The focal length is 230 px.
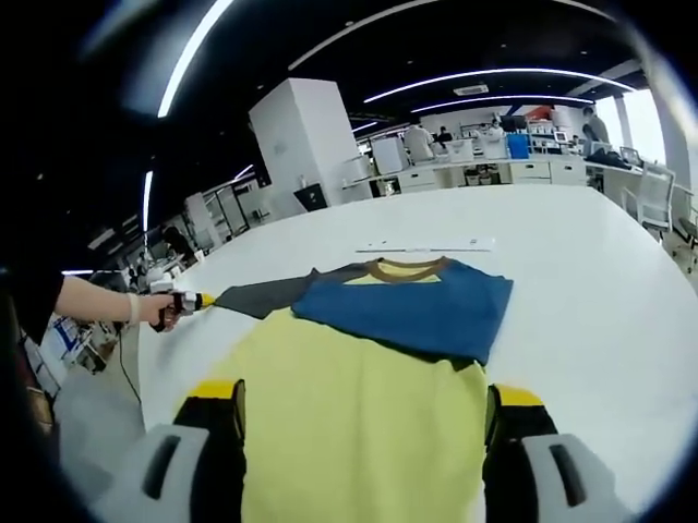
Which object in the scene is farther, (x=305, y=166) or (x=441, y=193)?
(x=305, y=166)

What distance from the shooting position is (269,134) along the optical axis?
265.5cm

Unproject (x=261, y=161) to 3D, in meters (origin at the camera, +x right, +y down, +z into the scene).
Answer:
(-1.682, -1.926, 3.227)

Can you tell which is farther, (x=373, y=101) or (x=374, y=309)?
(x=373, y=101)

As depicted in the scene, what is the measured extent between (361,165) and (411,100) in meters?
4.435

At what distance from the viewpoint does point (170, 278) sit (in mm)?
414

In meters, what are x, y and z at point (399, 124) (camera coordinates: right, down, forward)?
(1.083, -4.387, 5.508)

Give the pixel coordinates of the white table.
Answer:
[611, 283]

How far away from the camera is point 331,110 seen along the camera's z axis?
2654 millimetres

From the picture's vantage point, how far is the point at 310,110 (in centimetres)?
238.7

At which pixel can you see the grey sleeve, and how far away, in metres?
(262, 294), 0.472 metres

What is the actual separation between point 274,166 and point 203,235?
3.610 metres

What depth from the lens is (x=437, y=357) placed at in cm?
20.4

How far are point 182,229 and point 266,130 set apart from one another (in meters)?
3.950

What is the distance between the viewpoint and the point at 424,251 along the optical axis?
427 mm

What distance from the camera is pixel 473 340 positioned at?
0.654ft

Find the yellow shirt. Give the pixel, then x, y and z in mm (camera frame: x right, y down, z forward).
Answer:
(359,425), at (-2, 126, 166)

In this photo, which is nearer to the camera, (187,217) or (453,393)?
(453,393)

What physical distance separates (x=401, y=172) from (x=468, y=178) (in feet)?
9.154

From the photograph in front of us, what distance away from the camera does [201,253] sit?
1346 mm
